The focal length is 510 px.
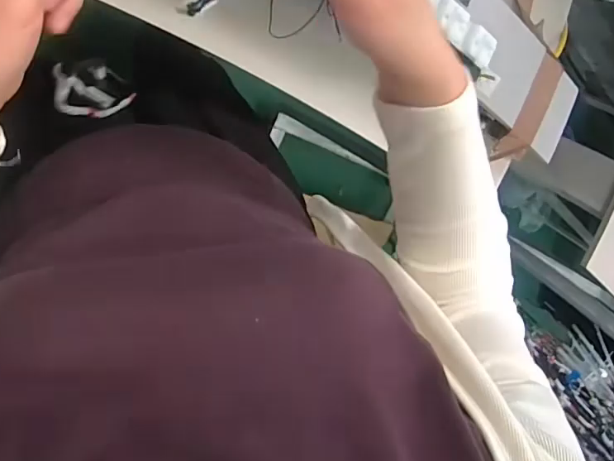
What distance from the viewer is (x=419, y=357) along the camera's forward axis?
23.9cm

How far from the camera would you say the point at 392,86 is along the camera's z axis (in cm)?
28.0

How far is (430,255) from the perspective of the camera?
374 millimetres

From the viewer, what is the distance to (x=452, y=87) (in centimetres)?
26.6

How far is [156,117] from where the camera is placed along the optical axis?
53.4 cm

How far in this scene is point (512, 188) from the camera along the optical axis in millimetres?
2325

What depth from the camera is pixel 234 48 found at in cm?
47.4

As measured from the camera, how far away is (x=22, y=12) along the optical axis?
0.577 feet
